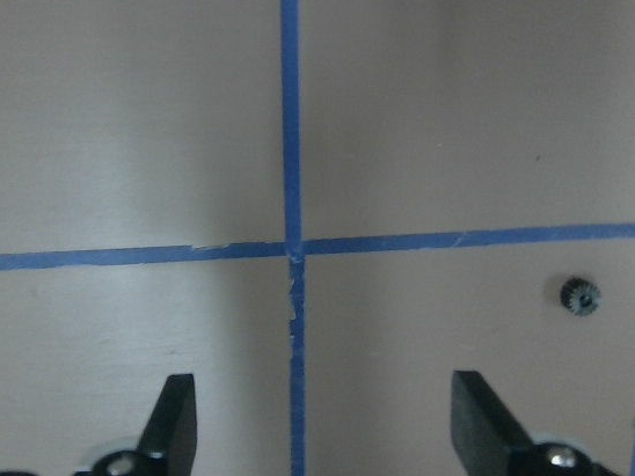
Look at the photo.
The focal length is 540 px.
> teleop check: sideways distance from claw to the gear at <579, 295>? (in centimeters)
Right: 16.6 cm
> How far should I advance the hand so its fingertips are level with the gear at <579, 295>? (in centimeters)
About 16.3 cm
